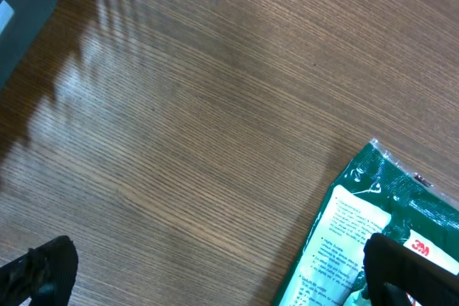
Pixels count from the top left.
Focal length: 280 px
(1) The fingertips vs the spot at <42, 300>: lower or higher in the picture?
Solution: In the picture, the fingertips appear higher than the spot at <42, 300>.
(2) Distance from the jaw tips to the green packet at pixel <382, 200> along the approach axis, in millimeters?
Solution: 118 millimeters more.
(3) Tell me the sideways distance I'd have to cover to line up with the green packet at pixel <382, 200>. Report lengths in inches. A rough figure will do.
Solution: Should be 5 inches right.
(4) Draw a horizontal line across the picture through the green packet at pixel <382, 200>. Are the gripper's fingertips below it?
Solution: Yes.
